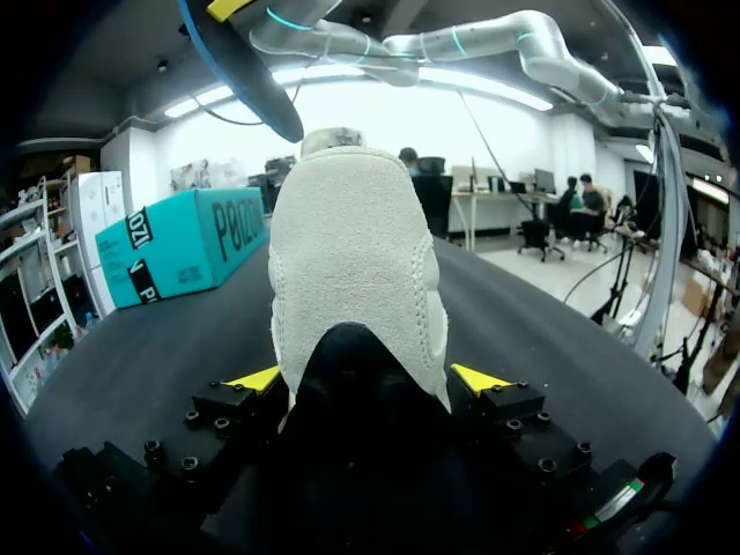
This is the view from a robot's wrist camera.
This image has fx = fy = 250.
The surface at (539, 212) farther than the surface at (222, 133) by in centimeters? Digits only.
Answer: 53.3
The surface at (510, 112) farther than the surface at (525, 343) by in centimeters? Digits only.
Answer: 272.0
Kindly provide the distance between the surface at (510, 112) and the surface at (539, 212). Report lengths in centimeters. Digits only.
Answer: 183.5
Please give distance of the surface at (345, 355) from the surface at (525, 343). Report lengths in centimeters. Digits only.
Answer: 14.8
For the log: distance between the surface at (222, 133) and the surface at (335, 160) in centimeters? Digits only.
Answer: 364.6
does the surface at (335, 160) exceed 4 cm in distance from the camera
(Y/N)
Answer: Y.
